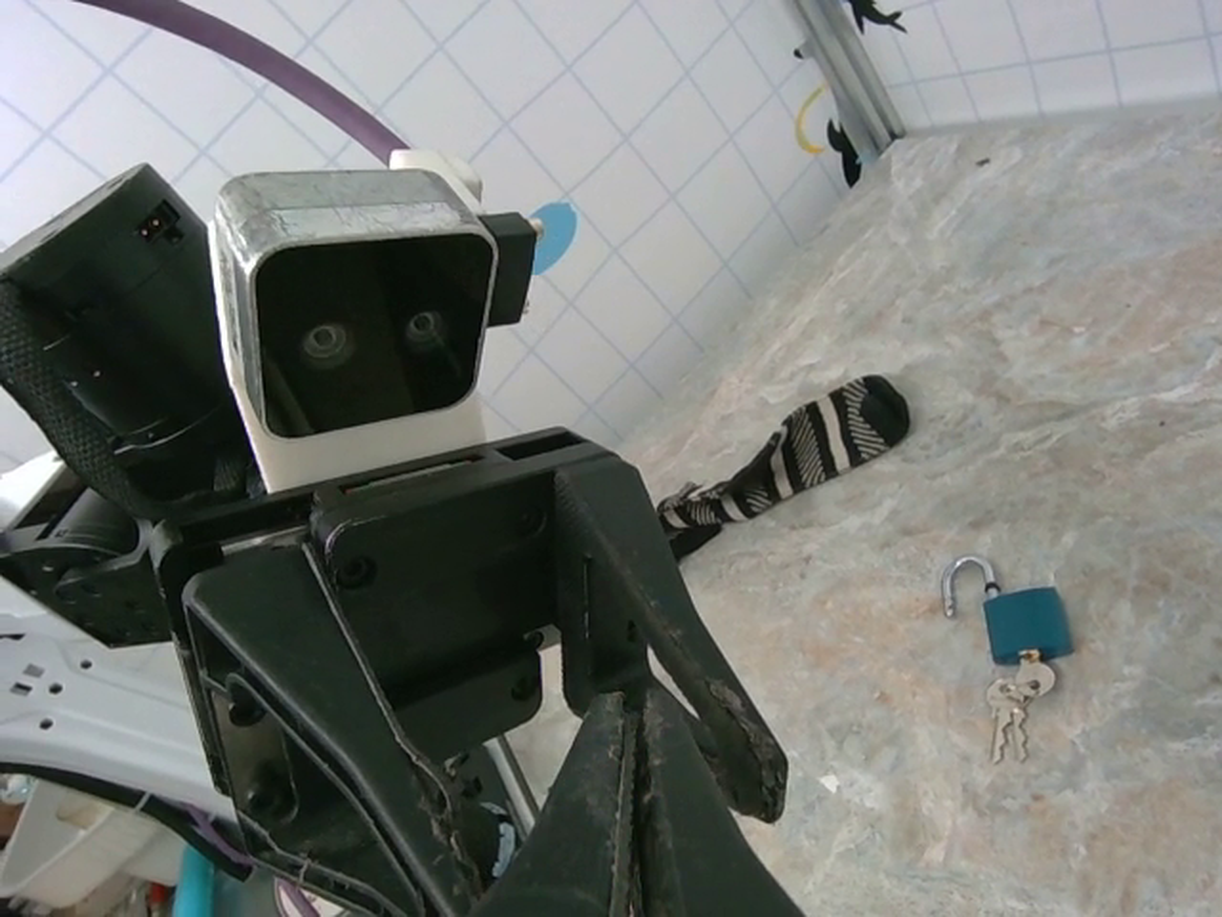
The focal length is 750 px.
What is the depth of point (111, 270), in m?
0.174
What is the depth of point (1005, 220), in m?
0.612
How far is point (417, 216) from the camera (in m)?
0.131
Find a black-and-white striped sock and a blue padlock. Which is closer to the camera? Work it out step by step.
Black-and-white striped sock: pixel (846, 428), depth ≈ 56.6 cm
Blue padlock: pixel (1024, 619), depth ≈ 38.5 cm
Compare the depths: 38.5 < 56.6
Answer: blue padlock
